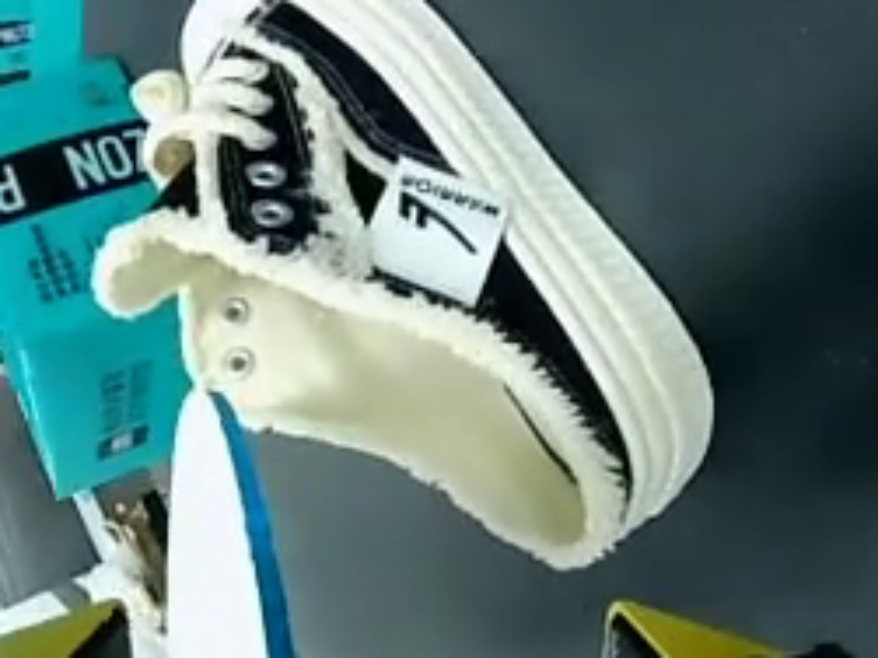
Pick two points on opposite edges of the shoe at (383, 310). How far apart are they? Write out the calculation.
Actual span ≈ 12.5 cm
Edges: (281, 431), (532, 134)
Span in the image = √((532 − 281)² + (431 − 134)²) = 389 px
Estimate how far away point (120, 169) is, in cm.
48.9
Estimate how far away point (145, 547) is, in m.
1.34
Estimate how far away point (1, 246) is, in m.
0.43
